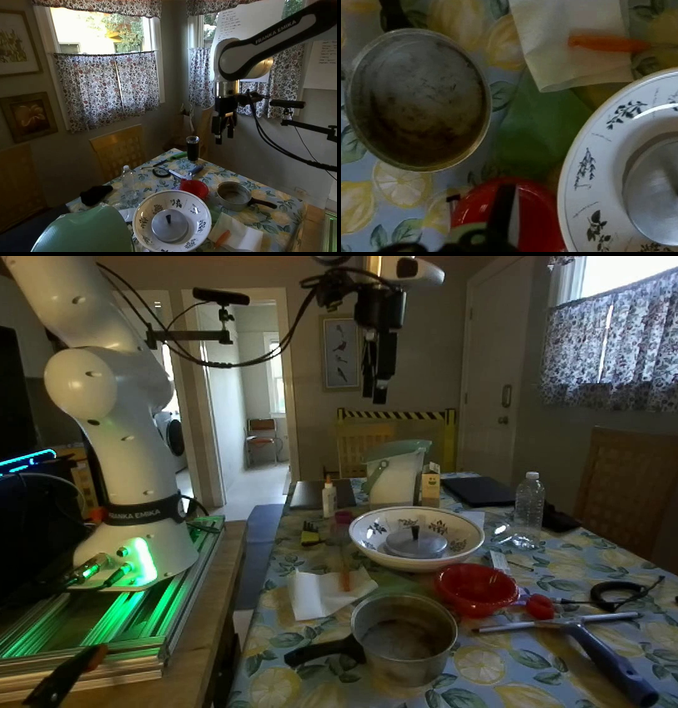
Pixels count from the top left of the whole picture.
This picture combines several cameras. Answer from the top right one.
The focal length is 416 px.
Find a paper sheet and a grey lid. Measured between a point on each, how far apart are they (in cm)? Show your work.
Paper sheet: at (560, 0), depth ≈ 50.9 cm
Grey lid: at (671, 210), depth ≈ 53.7 cm
Gap in the image plane ≈ 29.7 cm
Depth gap = 53.7 - 50.9 = 2.8 cm
Distance = √(gap in the image plane² + depth gap²) = √(29.7² + 2.8²) = 29.8 cm
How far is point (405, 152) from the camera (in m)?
0.506
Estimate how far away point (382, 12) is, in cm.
49.0
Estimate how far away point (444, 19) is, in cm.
50.2
